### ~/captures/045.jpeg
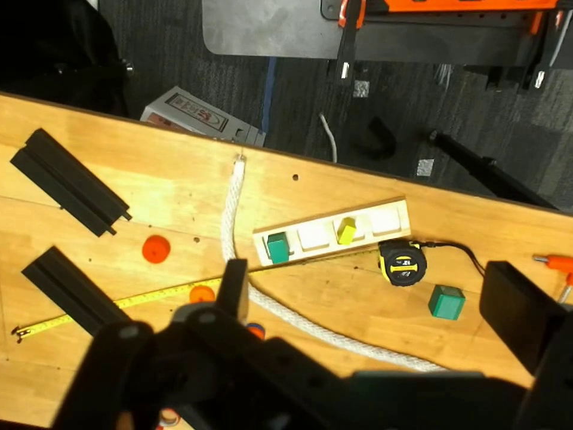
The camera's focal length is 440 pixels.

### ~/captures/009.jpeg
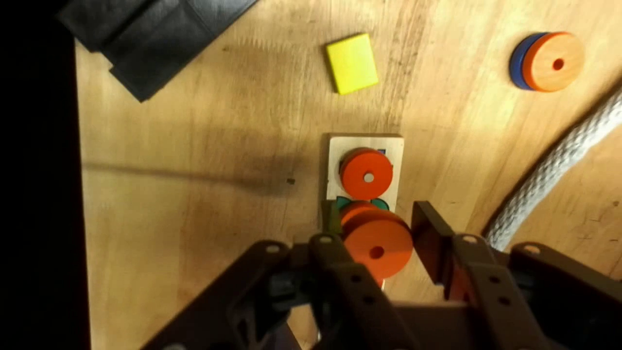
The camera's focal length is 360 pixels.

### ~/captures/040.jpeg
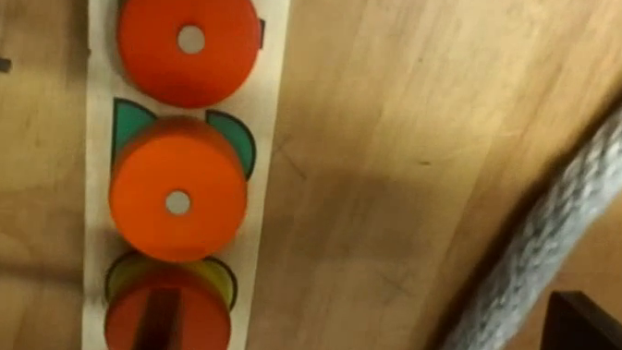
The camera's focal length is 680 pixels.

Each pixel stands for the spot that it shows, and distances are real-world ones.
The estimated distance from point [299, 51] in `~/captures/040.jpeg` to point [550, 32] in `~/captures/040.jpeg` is 7cm.
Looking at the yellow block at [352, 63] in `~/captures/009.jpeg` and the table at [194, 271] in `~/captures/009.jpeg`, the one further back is the table.
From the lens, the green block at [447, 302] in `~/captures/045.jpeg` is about 62cm away.
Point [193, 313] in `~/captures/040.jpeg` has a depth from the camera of 18cm.
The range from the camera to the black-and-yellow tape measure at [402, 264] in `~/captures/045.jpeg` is 59cm.
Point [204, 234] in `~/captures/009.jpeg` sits 28cm from the camera.
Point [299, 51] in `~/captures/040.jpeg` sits 20cm from the camera.
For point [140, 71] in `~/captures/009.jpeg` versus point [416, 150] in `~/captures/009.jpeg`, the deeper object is point [416, 150] in `~/captures/009.jpeg`.
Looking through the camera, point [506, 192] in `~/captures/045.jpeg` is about 95cm away.
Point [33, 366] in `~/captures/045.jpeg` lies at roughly 75cm from the camera.
